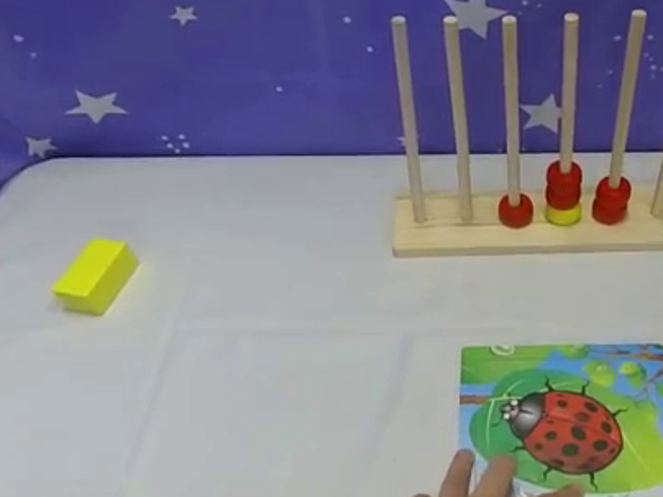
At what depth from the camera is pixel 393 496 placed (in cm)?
48.3

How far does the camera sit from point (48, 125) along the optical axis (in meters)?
0.756

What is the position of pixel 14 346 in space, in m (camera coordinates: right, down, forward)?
(-0.231, 0.082, 0.636)

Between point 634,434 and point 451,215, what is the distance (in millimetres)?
243

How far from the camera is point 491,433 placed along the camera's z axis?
0.503 meters

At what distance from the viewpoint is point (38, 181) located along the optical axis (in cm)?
76.2

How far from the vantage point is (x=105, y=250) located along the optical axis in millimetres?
638

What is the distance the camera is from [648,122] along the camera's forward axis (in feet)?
2.096

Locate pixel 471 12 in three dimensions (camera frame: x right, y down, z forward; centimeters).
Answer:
(10.3, -19.5, 56.4)

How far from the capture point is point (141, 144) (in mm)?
760

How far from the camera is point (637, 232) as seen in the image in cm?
58.6

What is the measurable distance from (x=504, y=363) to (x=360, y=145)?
0.941 ft

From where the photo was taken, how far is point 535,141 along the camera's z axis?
676mm

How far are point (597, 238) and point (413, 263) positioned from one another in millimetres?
149

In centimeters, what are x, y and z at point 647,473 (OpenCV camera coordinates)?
(20.0, 16.1, 46.3)
